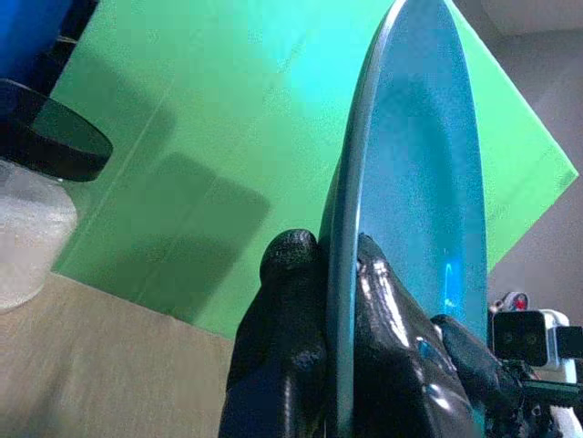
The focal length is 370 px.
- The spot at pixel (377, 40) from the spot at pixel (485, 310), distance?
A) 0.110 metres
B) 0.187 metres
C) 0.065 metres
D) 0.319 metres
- B) 0.187 metres
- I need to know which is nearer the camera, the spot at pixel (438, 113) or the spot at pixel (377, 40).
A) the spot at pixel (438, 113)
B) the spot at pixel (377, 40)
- B) the spot at pixel (377, 40)
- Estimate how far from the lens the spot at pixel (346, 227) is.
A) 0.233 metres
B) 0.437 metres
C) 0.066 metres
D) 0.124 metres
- C) 0.066 metres
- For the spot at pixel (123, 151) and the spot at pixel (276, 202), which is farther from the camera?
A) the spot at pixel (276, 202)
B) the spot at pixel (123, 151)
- A) the spot at pixel (276, 202)
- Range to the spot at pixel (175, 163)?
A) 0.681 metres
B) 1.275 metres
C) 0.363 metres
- C) 0.363 metres
